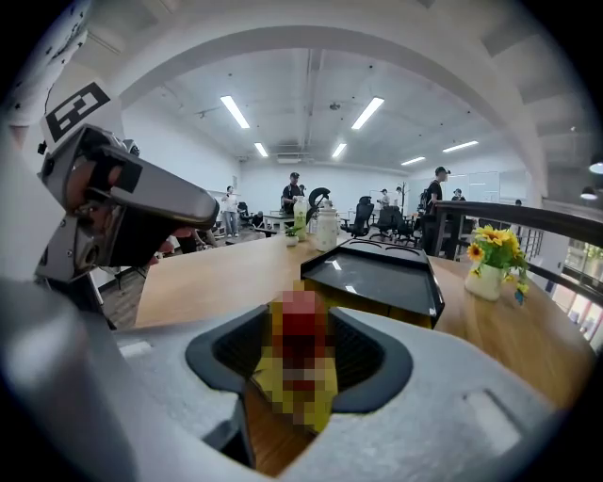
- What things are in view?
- Table, black tray, flowers, chairs, people, gripper
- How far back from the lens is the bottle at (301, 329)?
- around 8 cm
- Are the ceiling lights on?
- Yes, they are on.
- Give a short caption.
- Robot gripper at work in a bright room
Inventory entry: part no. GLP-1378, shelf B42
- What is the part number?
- The part number is GLP-1378.
